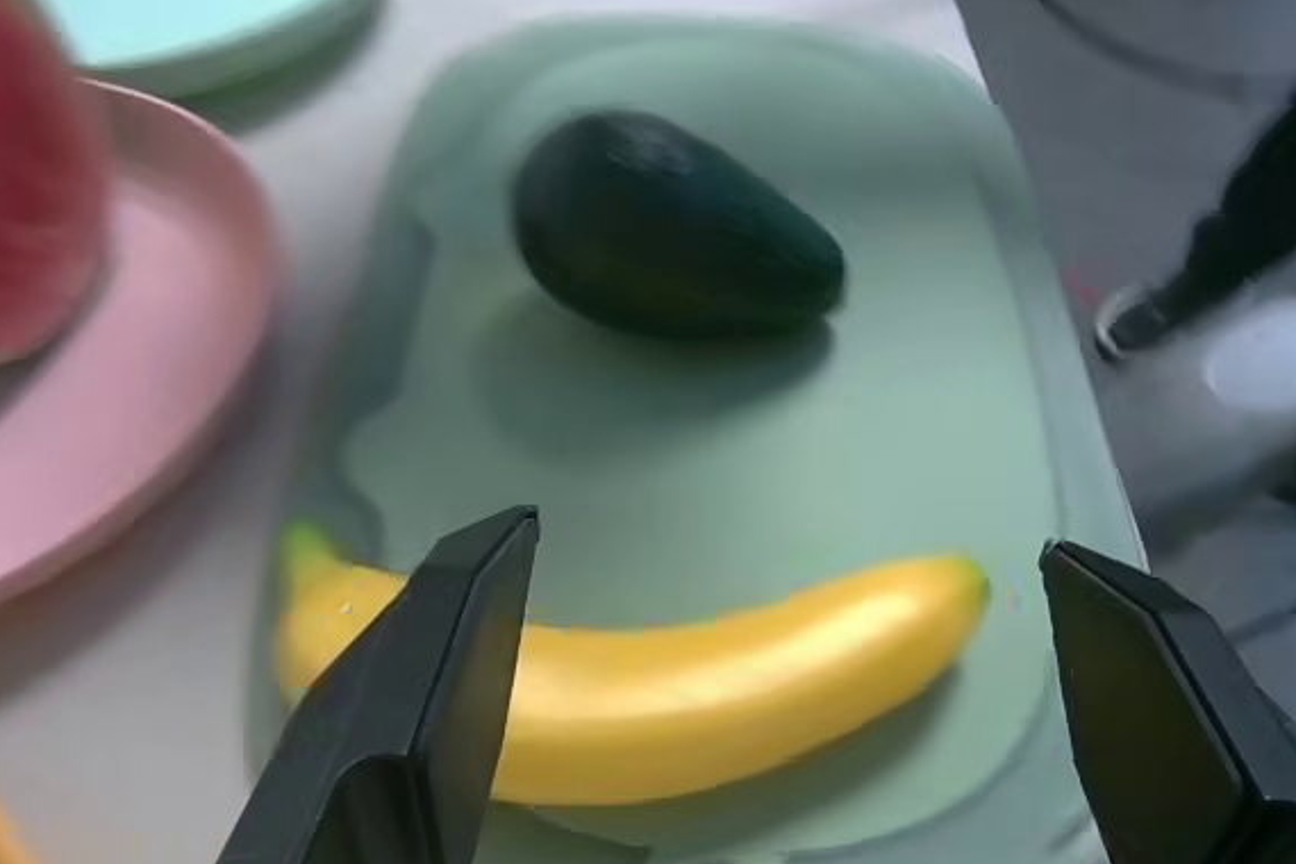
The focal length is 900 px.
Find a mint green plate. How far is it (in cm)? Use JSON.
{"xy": [703, 480], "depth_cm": 23.2}
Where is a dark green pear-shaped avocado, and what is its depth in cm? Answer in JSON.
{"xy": [642, 226], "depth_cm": 22.0}
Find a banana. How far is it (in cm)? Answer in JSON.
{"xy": [667, 710], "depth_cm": 16.7}
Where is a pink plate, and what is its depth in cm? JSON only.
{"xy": [96, 424], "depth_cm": 23.1}
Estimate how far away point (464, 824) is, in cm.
9.2
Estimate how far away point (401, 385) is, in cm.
24.5
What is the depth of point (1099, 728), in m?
0.106
